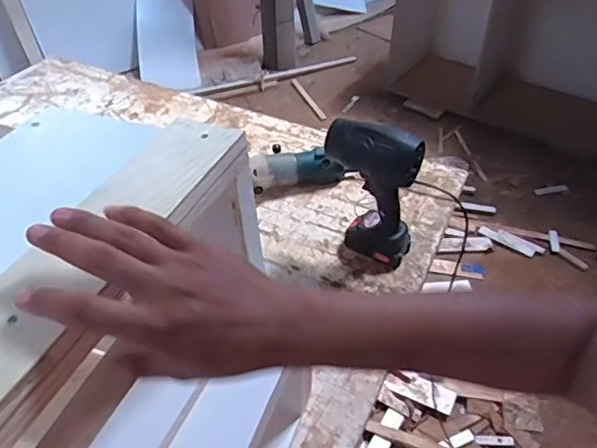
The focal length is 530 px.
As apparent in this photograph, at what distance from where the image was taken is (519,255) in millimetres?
2050

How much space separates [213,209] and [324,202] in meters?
0.629

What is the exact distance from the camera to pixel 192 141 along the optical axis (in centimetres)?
48.8

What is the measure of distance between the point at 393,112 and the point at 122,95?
171.6 cm

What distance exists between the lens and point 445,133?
2701 mm

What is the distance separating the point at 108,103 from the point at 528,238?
165.5 cm

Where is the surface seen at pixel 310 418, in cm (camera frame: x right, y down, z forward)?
(1.8, 27.6, 75.0)

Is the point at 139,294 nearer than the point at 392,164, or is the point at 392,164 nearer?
the point at 139,294

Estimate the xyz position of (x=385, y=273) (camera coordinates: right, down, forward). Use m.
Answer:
(0.159, 0.090, 0.956)

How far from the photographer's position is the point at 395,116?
9.080 ft

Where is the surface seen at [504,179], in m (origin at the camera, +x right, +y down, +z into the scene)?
(0.950, -0.203, 2.379)

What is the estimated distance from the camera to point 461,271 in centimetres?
202.1

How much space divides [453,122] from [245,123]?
161.3 cm

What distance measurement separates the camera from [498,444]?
1466mm

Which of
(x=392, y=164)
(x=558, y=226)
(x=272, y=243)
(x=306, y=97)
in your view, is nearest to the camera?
(x=392, y=164)

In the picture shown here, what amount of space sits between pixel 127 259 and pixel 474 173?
2.275 meters

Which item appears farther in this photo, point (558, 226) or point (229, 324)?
point (558, 226)

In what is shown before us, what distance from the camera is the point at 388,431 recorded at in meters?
1.484

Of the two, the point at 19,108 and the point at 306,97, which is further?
the point at 306,97

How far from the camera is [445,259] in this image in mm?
2080

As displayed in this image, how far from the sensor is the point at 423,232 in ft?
3.402

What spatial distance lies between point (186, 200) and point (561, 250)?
201.7cm

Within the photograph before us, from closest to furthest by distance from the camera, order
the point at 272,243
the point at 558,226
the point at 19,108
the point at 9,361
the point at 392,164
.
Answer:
the point at 9,361 < the point at 392,164 < the point at 272,243 < the point at 19,108 < the point at 558,226
